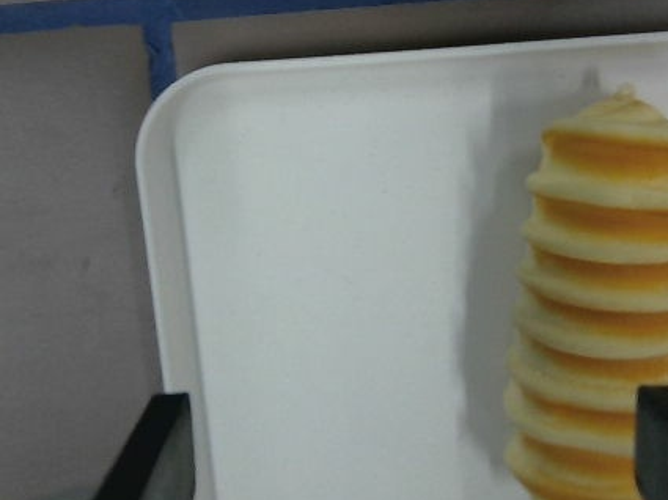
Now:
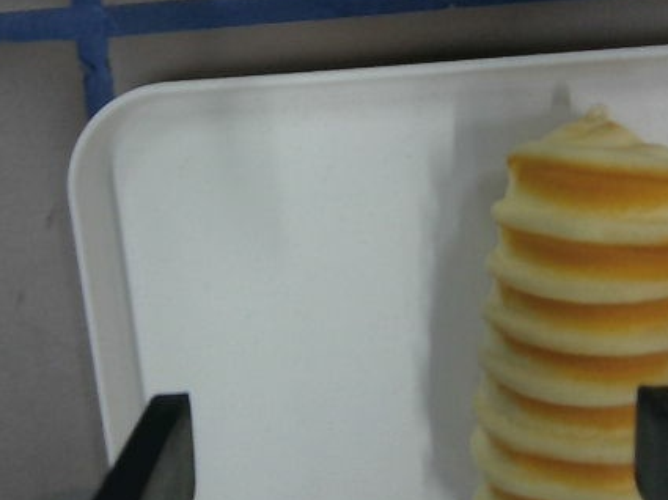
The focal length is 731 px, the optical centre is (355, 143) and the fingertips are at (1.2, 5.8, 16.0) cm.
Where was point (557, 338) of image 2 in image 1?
[588, 296]
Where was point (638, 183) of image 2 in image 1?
[664, 154]
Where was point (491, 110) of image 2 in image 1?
[525, 90]
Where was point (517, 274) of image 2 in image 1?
[551, 238]
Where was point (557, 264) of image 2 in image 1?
[588, 228]
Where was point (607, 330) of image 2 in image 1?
[634, 289]
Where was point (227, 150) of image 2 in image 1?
[280, 126]
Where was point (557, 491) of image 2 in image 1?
[586, 438]
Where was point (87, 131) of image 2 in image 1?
[153, 109]
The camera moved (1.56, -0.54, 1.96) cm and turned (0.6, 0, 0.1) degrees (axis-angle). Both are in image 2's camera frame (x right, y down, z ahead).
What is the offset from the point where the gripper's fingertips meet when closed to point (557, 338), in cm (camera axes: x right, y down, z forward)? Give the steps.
In image 1: (588, 296)
Lens distortion: small
With the camera's turn undone = (588, 296) rotated by (-0.6, 0, -0.1) degrees = (589, 304)
Parallax in y = 304 − 338 = -34 px
Pixels from centre = 304 − 143 = 161 px
Depth = (focal length × move down − pixels from centre × move ahead) ÷ parallax = (731 × (-0.54) − 161 × 1.96) ÷ (-34) = (-394.74 − 315.56) ÷ (-34) = -710.3 ÷ (-34) = 20.9 cm
Right of the camera = (x − centre x) × depth ÷ focal length = (557 − 355) × 20.9 ÷ 731 = 5.8 cm
Down from the camera = (y − centre y) × depth ÷ focal length = (338 − 143) × 20.9 ÷ 731 = 5.6 cm
From the fingertips = (right, down, depth) − fingertips = (5.8, 5.6, 20.9) − (1.2, 5.8, 16.0) = (4.6, -0.2, 4.9) cm
Between the fingers? no
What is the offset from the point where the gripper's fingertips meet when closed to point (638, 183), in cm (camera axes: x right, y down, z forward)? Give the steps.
In image 1: (664, 154)
Lens distortion: small
With the camera's turn undone = (664, 154) rotated by (-0.6, 0, -0.1) degrees = (664, 161)
Parallax in x = 664 − 638 = 26 px
Pixels from centre = 664 − 355 = 309 px
Depth = (focal length × move right − pixels from centre × move ahead) ÷ parallax = (731 × 1.56 − 309 × 1.96) ÷ 26 = (1140.36 − 605.64) ÷ 26 = 534.72 ÷ 26 = 20.6 cm
Right of the camera = (x − centre x) × depth ÷ focal length = (638 − 355) × 20.6 ÷ 731 = 8.0 cm
Down from the camera = (y − centre y) × depth ÷ focal length = (183 − 143) × 20.6 ÷ 731 = 1.1 cm
From the fingertips = (right, down, depth) − fingertips = (8.0, 1.1, 20.6) − (1.2, 5.8, 16.0) = (6.8, -4.7, 4.6) cm
Between the fingers? no
